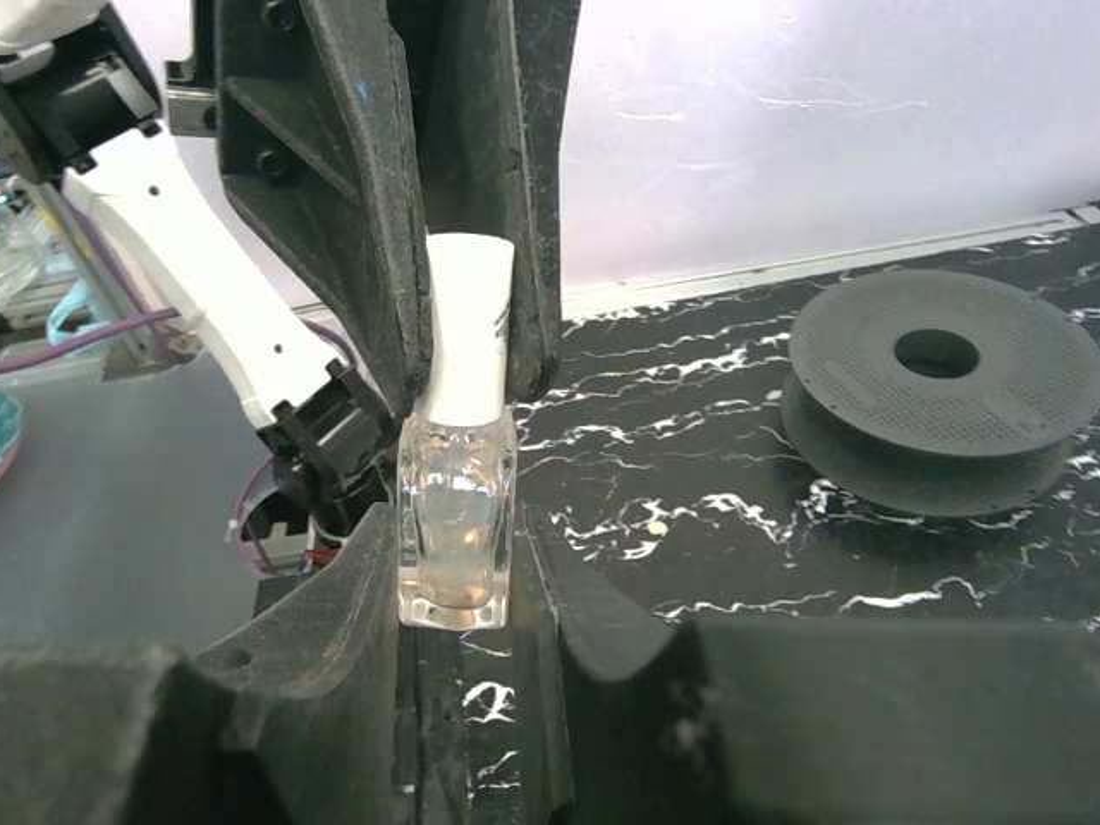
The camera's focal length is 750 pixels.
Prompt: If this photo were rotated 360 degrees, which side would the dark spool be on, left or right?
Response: right

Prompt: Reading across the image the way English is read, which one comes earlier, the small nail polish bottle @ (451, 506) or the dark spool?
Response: the small nail polish bottle

